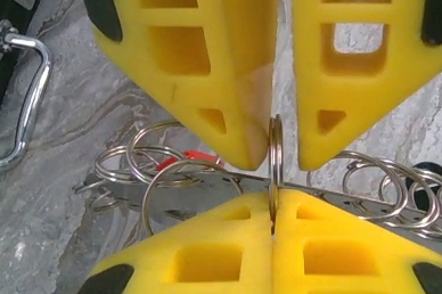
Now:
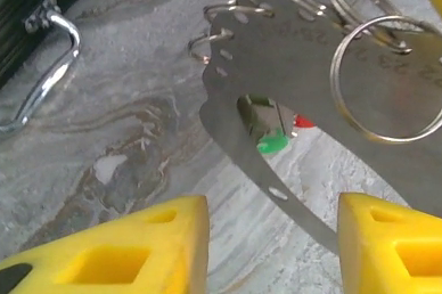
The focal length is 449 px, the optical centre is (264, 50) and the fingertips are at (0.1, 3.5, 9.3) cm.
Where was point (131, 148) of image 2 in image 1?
[128, 135]
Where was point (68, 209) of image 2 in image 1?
[90, 211]
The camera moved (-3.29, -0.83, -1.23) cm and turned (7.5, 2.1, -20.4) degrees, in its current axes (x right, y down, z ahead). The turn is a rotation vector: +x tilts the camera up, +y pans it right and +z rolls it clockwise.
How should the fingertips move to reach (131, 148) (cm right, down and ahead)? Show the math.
Same point in image 1: (128, 135)
Lens distortion: small
With the camera's turn undone = (128, 135) rotated by (-7.5, -2.1, 20.4) degrees = (74, 139)
Parallax in x = 74 - 131 = -57 px
Pixels from centre = 74 - 264 = -190 px
Depth = (focal length * move right - pixels from centre * move ahead) / parallax = (449 * (-3.29) - (-190) * (-1.23)) / (-57) = (-1477.21 - 233.7) / (-57) = -1710.91 / (-57) = 30.0 cm
Right of the camera = (x - centre x) * depth / focal length = (131 - 264) * 30.0 / 449 = -8.9 cm
Down from the camera = (y - centre y) * depth / focal length = (148 - 50) * 30.0 / 449 = 6.5 cm
From the fingertips = (right, down, depth) - fingertips = (-8.9, 6.5, 30.0) - (0.1, 3.5, 9.3) = (-9.0, 3.0, 20.7) cm
Between the fingers? no
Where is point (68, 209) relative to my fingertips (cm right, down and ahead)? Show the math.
Same point in image 1: (90, 211)
Lens distortion: small
With the camera's turn undone = (90, 211) rotated by (-7.5, -2.1, 20.4) degrees = (3, 203)
Parallax in x = 3 - 68 = -65 px
Pixels from centre = 3 - 264 = -261 px
Depth = (focal length * move right - pixels from centre * move ahead) / parallax = (449 * (-3.29) - (-261) * (-1.23)) / (-65) = (-1477.21 - 321.03) / (-65) = -1798.24 / (-65) = 27.7 cm
Right of the camera = (x - centre x) * depth / focal length = (68 - 264) * 27.7 / 449 = -12.1 cm
Down from the camera = (y - centre y) * depth / focal length = (209 - 50) * 27.7 / 449 = 9.8 cm
From the fingertips = (right, down, depth) - fingertips = (-12.1, 9.8, 27.7) - (0.1, 3.5, 9.3) = (-12.2, 6.3, 18.4) cm
Between the fingers? no
